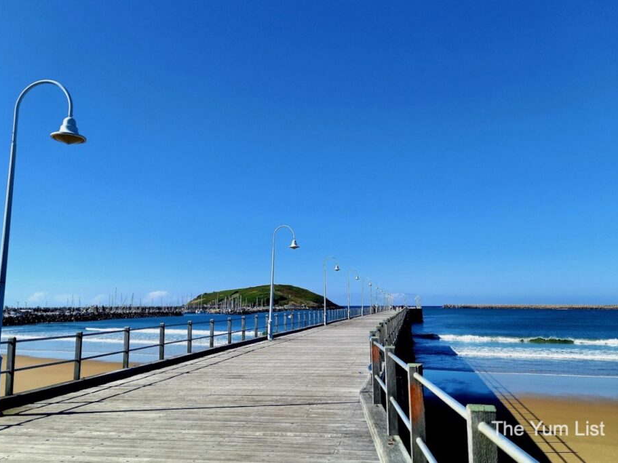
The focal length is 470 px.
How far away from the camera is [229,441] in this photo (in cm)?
566

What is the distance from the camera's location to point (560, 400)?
752 inches

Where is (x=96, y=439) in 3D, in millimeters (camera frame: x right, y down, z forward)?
(-2621, 2573, 5683)

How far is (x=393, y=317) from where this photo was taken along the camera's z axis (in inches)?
949

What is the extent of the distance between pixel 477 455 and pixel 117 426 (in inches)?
219

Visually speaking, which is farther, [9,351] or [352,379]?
[352,379]

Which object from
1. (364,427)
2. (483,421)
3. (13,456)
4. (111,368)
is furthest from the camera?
(111,368)

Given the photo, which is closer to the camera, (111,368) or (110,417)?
(110,417)

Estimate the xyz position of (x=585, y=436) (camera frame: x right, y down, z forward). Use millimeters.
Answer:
(8214, 6118, 14104)

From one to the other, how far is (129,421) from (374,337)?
12.6 ft

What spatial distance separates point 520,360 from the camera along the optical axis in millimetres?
34608

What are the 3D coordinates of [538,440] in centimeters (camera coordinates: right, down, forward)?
(664, 605, 1368)

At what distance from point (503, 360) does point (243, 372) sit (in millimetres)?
29395

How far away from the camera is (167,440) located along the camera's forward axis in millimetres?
5700

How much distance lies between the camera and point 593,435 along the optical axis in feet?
46.8

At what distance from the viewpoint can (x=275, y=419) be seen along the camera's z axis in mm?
6733

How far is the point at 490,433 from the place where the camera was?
207 cm

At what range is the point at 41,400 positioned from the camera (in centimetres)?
795

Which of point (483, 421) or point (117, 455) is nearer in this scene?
point (483, 421)

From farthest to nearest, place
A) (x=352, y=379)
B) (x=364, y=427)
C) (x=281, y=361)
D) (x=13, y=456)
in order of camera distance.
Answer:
1. (x=281, y=361)
2. (x=352, y=379)
3. (x=364, y=427)
4. (x=13, y=456)

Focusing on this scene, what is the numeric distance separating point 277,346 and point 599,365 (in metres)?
26.6

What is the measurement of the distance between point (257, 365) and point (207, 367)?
1322 millimetres

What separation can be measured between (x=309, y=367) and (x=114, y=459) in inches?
299
